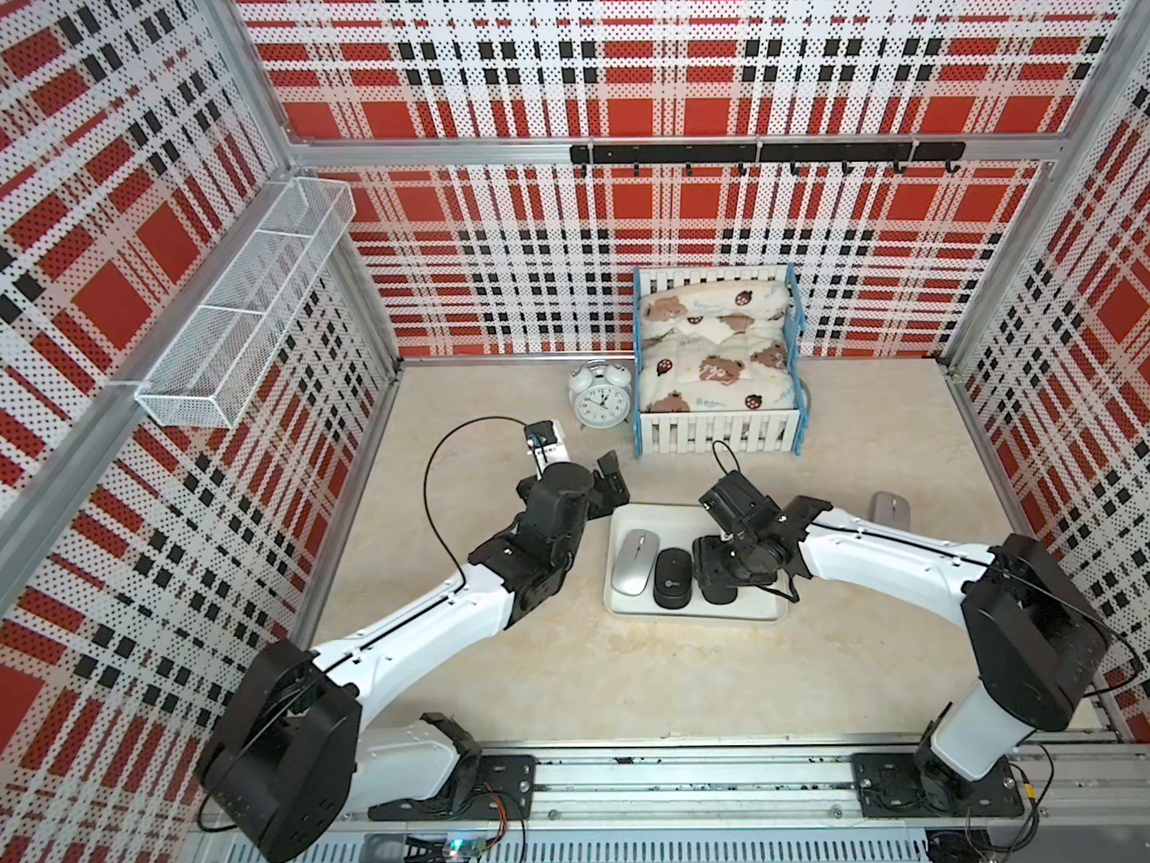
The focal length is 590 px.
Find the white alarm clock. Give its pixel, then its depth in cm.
(602, 393), 106.3 cm
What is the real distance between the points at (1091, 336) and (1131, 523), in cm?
27.8
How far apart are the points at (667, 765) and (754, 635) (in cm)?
21.2
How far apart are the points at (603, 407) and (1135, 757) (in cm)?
91.0
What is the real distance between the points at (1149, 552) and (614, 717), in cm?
75.4
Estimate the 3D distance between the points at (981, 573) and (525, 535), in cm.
43.8
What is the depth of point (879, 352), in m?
1.266
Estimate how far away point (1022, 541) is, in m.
0.493
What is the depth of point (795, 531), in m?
0.627
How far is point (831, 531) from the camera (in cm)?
60.3
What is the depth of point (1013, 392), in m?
1.090
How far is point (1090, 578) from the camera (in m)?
0.904
